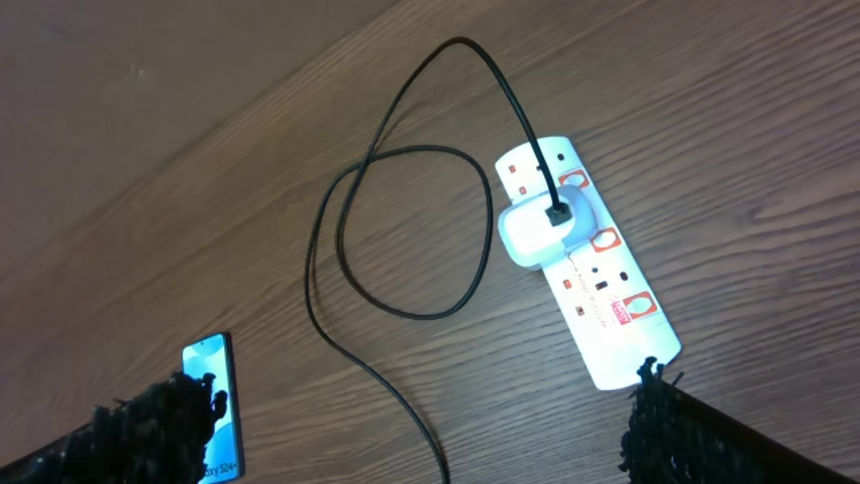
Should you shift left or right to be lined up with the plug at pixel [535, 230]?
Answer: Right.
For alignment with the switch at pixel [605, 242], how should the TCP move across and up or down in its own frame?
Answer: 136 mm to the right, 70 mm down.
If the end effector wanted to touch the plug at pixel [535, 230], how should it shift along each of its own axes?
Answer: 80 mm to the right, 58 mm down, 227 mm forward.
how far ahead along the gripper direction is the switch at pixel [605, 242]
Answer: About 233 mm.
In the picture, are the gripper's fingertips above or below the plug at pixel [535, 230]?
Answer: Below.
